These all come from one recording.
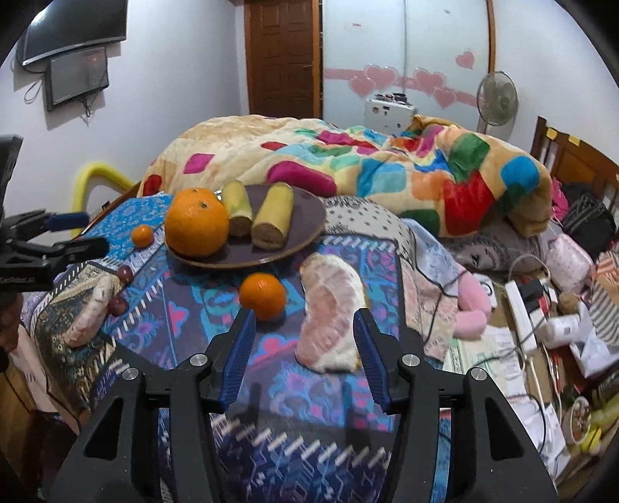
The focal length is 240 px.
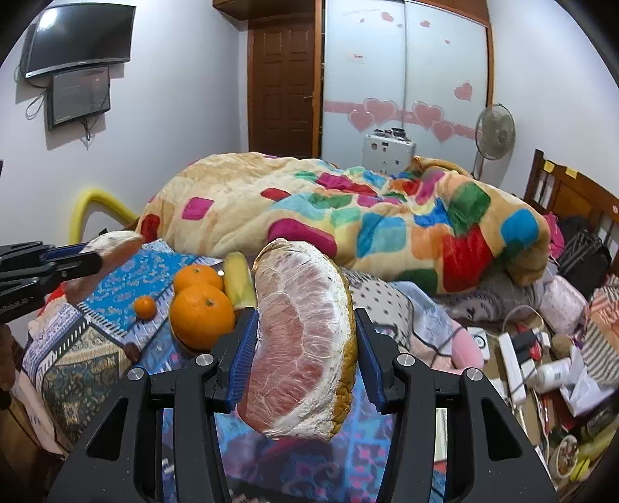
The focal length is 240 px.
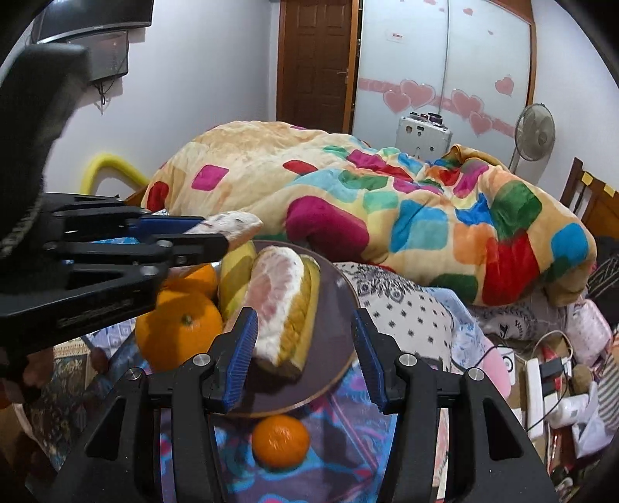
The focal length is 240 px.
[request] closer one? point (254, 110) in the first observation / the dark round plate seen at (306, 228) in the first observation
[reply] the dark round plate seen at (306, 228) in the first observation
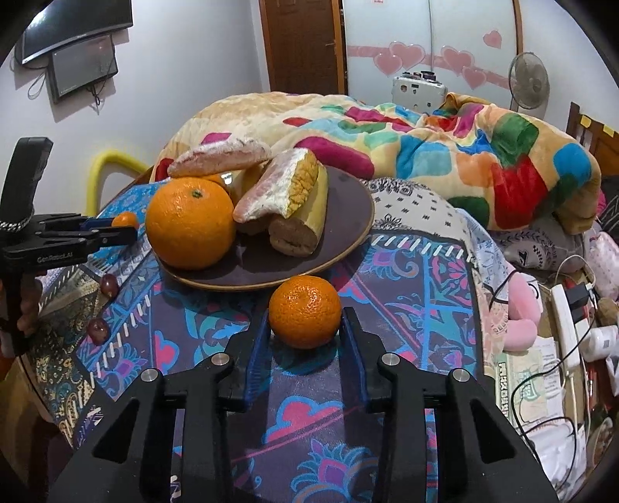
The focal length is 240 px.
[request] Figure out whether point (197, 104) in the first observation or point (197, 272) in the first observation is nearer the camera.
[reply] I'd say point (197, 272) in the first observation.
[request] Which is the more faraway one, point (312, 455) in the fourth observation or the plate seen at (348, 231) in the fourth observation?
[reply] The plate seen at (348, 231) in the fourth observation sits farther back.
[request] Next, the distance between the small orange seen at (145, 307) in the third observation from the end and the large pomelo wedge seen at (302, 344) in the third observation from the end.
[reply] Just about 258 millimeters.
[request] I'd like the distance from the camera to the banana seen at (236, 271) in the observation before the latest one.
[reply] The camera is 205 millimeters from the banana seen at (236, 271) in the observation before the latest one.
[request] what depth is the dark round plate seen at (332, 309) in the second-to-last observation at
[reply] Approximately 207 millimeters.
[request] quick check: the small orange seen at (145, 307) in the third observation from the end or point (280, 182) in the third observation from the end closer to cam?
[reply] The small orange seen at (145, 307) in the third observation from the end, I think.
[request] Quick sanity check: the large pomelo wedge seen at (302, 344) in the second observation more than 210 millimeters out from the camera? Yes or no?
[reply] No
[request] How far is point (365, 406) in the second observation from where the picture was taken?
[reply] Looks like 182 millimeters.
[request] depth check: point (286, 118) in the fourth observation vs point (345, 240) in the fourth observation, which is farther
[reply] Point (286, 118) in the fourth observation, it's more distant.
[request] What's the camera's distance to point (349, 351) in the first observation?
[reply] About 149 millimeters from the camera.
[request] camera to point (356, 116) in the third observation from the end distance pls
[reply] Its depth is about 1720 millimeters.
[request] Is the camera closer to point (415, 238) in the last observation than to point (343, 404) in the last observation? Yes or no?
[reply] No
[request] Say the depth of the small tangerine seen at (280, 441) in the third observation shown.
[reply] The small tangerine seen at (280, 441) in the third observation shown sits about 108 millimeters away.
